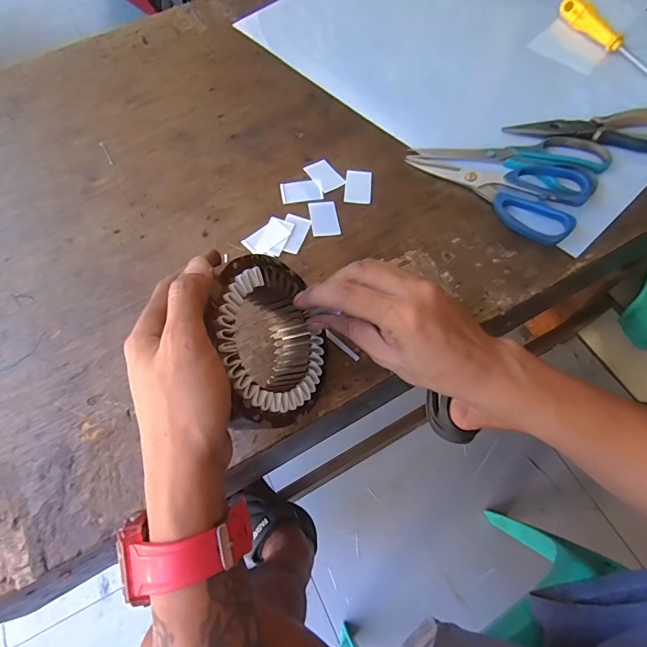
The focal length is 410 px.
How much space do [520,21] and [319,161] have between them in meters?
0.576

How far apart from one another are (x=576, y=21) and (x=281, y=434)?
64.5cm

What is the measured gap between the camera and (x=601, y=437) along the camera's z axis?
0.283 m

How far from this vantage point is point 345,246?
1.338 ft

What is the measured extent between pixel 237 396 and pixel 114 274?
0.241 metres

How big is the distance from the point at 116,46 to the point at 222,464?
0.635m

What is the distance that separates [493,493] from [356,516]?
0.304 m

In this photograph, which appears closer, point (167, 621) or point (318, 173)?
point (167, 621)

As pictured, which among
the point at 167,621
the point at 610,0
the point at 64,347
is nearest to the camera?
the point at 167,621

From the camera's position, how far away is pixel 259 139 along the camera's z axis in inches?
19.03

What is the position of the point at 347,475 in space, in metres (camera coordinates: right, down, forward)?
(0.055, 0.346, 0.926)

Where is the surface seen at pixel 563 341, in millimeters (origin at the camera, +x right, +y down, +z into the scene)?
(619, 47, 1047)

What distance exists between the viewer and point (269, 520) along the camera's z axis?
62.3 centimetres

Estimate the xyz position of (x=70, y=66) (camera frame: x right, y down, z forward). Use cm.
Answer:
(-35.3, -35.9, 56.6)

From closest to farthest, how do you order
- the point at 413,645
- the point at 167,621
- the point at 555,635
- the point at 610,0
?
the point at 167,621 < the point at 555,635 < the point at 413,645 < the point at 610,0

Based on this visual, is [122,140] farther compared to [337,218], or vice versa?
[122,140]

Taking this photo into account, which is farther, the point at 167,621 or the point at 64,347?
the point at 64,347

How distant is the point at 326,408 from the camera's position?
1.112 ft

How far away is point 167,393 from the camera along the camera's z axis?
0.695ft

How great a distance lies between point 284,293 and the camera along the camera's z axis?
311mm

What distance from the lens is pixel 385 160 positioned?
45.6 centimetres

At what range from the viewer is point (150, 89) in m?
0.532

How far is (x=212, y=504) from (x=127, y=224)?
1.103 feet
